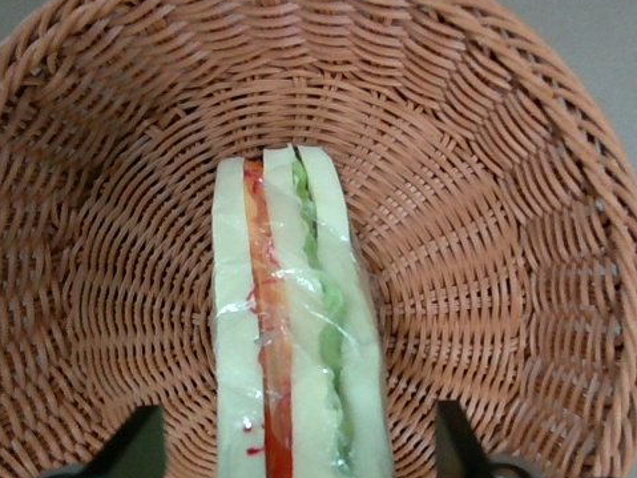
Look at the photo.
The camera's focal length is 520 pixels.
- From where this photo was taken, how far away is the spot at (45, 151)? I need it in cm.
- 22.7 centimeters.
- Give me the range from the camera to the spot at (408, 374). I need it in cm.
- 23.1 centimeters.
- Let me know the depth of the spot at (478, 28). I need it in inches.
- 6.9 inches.
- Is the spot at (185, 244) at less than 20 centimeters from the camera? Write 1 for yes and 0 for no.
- 0
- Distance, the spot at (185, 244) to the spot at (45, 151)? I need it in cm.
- 6.9 centimeters.
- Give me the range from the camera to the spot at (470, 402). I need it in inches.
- 9.0 inches.
